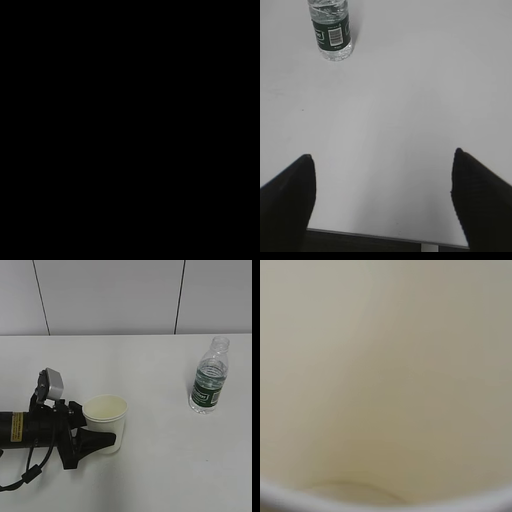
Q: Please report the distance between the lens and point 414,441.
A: about 13.8 centimeters
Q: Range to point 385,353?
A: about 12.3 centimeters
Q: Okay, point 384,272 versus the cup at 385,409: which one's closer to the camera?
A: point 384,272
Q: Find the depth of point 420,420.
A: about 13.3 centimeters
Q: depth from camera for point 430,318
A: about 11.3 centimeters
